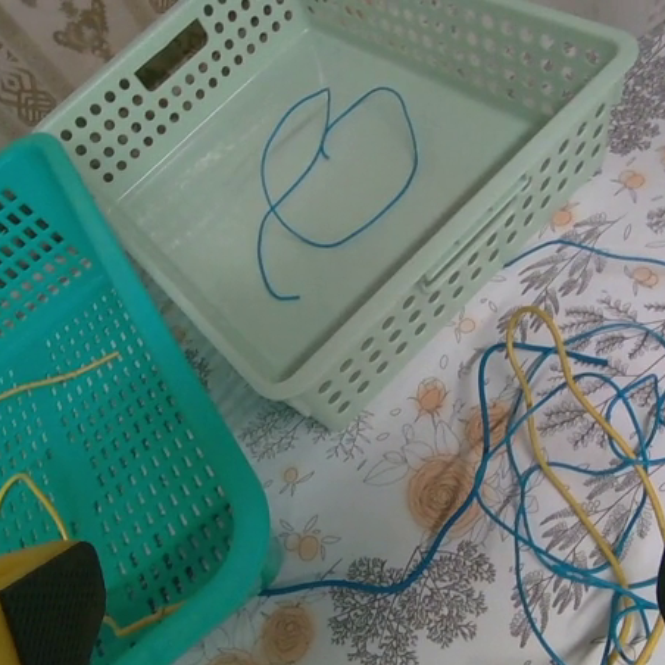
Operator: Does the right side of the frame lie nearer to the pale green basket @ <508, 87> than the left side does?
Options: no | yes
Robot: yes
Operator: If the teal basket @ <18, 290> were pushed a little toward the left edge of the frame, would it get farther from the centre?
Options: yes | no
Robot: yes
